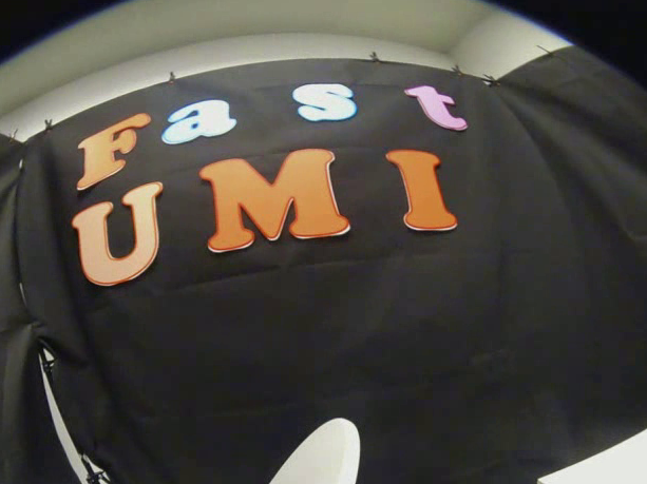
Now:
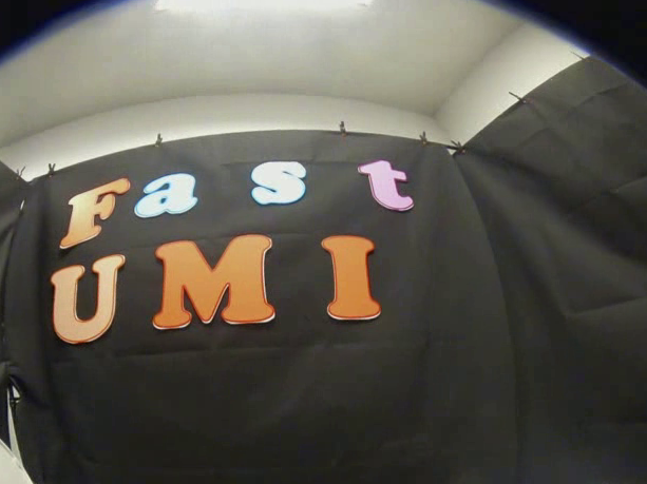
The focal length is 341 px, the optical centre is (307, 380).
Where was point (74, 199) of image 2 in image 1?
[84, 143]
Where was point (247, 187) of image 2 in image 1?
[291, 106]
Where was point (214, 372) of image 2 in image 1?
[288, 295]
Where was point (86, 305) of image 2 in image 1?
[120, 241]
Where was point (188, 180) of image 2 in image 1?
[219, 105]
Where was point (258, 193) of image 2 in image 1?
[305, 111]
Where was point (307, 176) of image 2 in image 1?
[354, 96]
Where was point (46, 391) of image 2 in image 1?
[83, 346]
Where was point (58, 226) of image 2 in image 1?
[70, 171]
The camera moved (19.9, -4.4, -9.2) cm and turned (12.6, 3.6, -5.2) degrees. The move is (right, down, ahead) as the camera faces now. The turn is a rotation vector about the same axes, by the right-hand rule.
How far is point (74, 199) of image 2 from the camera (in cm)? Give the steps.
Match in image 1: (84, 143)
Lens distortion: too large to triangulate
Depth ≈ 98.5 cm
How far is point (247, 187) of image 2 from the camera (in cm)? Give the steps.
Match in image 1: (291, 106)
Lens distortion: too large to triangulate
Depth ≈ 105.0 cm
